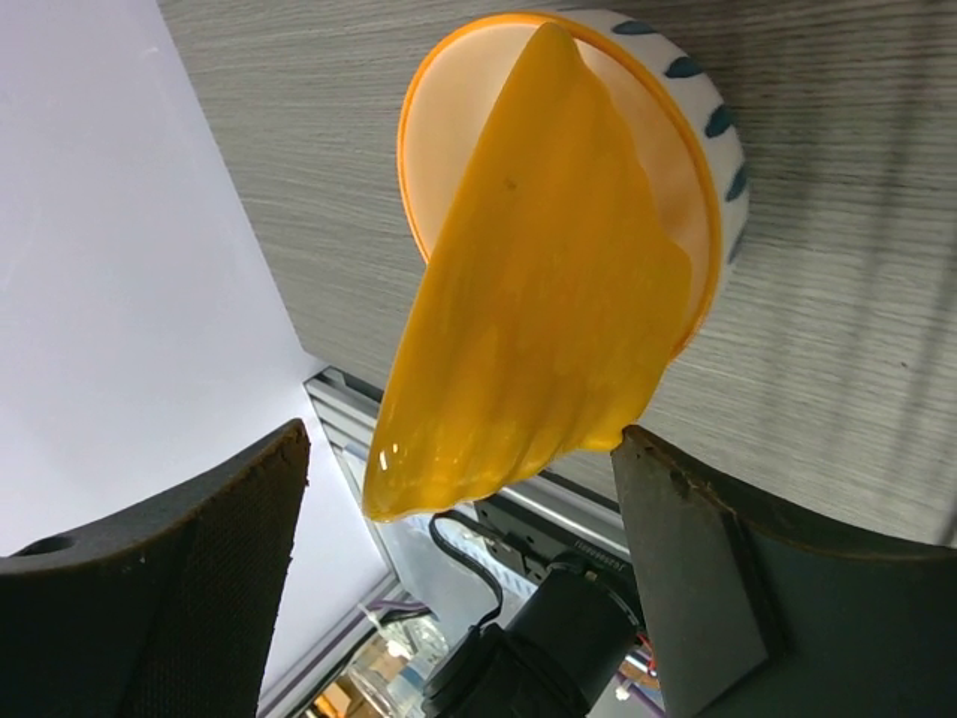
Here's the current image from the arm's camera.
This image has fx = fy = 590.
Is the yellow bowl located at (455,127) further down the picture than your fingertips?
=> no
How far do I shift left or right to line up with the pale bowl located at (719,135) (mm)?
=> 58 millimeters right
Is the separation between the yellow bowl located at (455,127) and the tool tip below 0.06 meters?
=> no
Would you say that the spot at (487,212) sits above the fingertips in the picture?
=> yes
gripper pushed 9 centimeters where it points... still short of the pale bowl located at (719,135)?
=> no
